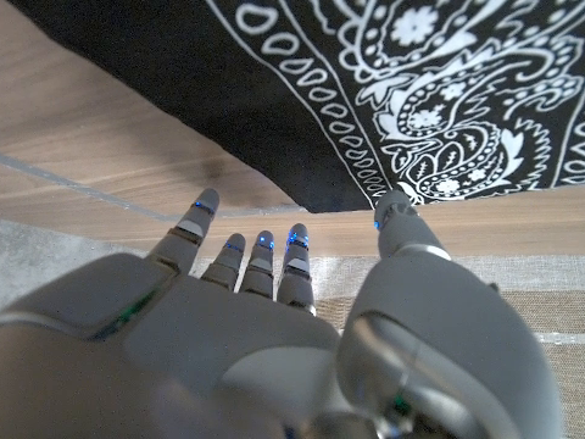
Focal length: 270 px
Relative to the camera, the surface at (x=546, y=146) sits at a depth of 11.5 cm.
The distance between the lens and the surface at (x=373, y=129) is 11.5 cm.
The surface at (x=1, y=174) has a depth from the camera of 19.3 cm.
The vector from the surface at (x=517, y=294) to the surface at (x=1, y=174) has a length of 54.8 cm.
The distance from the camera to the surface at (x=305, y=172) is 15.0 cm.
